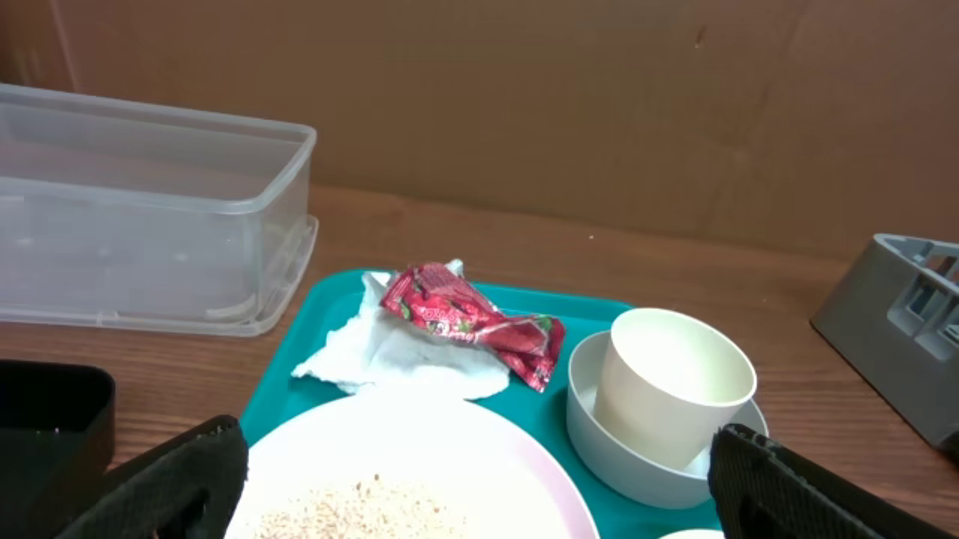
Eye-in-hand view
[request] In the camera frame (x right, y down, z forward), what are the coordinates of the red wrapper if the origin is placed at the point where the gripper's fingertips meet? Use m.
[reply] (-0.033, -0.015, 0.236)
